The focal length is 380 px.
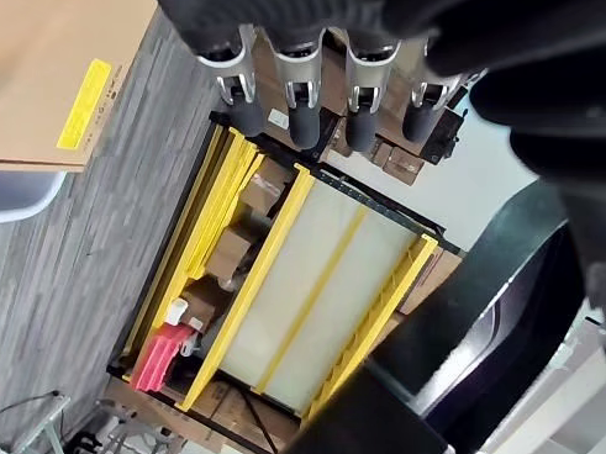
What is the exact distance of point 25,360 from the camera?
1.510m

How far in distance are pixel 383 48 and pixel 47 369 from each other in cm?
203.6

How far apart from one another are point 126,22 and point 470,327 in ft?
1.296

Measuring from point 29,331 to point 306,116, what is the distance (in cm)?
165.2

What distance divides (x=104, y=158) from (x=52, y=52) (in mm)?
1108

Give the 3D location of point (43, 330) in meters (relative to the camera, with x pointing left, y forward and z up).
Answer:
(0.997, 1.526, -0.400)

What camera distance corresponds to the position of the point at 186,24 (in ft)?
0.292

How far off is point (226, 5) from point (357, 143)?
0.144 m

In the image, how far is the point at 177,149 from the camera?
1737mm

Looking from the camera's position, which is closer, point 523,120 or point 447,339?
point 523,120

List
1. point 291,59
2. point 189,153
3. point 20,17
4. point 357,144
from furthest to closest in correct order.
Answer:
point 189,153 > point 20,17 > point 357,144 > point 291,59

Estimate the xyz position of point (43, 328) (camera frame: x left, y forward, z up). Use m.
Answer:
(0.994, 1.521, -0.394)

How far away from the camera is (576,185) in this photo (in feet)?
0.276

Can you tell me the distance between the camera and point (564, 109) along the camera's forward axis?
74mm

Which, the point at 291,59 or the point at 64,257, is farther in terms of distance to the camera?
the point at 64,257

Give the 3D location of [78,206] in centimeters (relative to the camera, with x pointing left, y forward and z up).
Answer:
(74.7, 132.9, 6.5)

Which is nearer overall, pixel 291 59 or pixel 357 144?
pixel 291 59

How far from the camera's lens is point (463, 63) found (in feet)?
0.260

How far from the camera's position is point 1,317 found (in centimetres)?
126.4

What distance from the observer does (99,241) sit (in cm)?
155.1

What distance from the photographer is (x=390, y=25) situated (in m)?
0.082

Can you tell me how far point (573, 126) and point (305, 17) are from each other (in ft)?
0.186

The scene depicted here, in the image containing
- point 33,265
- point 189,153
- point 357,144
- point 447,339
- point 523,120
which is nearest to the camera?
point 523,120
